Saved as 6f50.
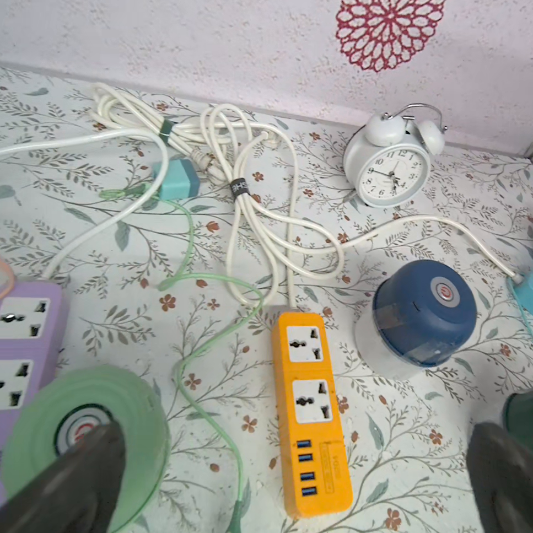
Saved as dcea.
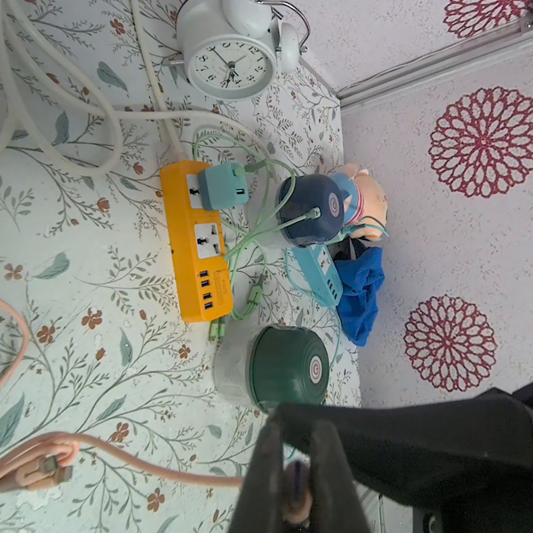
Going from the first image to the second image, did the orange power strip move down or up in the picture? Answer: up
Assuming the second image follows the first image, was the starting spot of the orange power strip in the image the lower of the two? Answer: yes
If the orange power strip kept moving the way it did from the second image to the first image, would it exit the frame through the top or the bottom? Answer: the bottom
